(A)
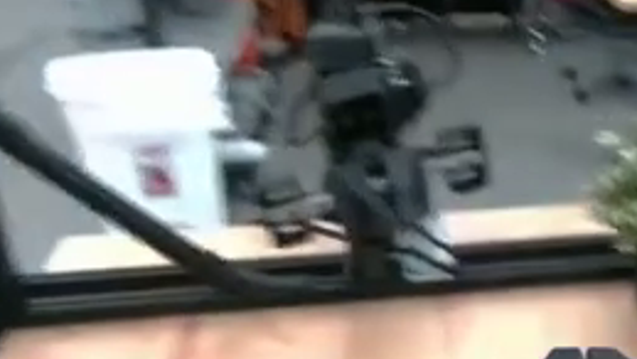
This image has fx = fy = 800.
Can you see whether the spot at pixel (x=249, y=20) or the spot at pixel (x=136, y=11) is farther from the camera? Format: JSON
{"answer": "spot at pixel (x=249, y=20)"}

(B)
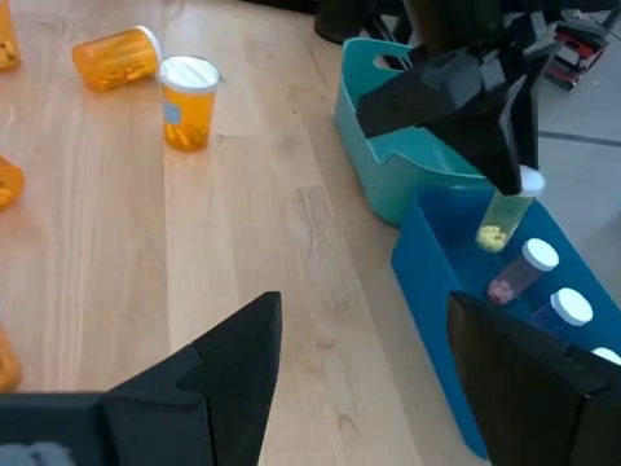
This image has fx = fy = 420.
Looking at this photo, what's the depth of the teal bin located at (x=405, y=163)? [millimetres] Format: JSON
{"answer_mm": 311}

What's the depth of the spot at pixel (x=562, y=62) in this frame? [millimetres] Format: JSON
{"answer_mm": 3199}

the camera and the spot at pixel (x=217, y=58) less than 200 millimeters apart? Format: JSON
{"answer": false}

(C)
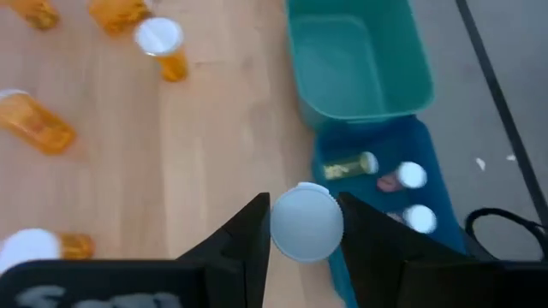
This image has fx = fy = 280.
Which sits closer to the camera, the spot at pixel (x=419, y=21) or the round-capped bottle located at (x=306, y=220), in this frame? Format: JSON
{"answer": "round-capped bottle located at (x=306, y=220)"}

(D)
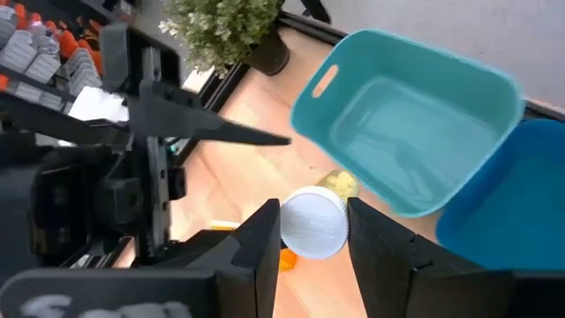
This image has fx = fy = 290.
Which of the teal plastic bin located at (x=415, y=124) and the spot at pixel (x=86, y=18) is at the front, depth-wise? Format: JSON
{"answer": "teal plastic bin located at (x=415, y=124)"}

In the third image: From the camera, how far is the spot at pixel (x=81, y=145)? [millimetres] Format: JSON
{"answer_mm": 317}

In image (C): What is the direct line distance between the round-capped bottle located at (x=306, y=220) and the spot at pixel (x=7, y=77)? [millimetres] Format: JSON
{"answer_mm": 422}

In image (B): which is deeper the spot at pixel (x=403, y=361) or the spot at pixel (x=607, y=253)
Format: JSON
{"answer": "spot at pixel (x=607, y=253)"}

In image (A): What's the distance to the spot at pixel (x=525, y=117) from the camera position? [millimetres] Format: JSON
{"answer_mm": 3617}

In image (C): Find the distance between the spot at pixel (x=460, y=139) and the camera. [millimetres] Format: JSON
{"answer_mm": 1326}

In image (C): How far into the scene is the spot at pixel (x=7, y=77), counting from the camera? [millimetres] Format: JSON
{"answer_mm": 329}

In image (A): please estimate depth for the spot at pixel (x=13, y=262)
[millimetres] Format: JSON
{"answer_mm": 837}

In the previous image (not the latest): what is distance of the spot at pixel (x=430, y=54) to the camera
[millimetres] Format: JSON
{"answer_mm": 1447}

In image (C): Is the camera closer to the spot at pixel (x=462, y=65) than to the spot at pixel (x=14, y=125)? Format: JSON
{"answer": false}

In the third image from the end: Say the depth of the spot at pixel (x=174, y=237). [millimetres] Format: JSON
{"answer_mm": 305}

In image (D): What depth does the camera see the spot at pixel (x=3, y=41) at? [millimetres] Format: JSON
{"answer_mm": 1998}

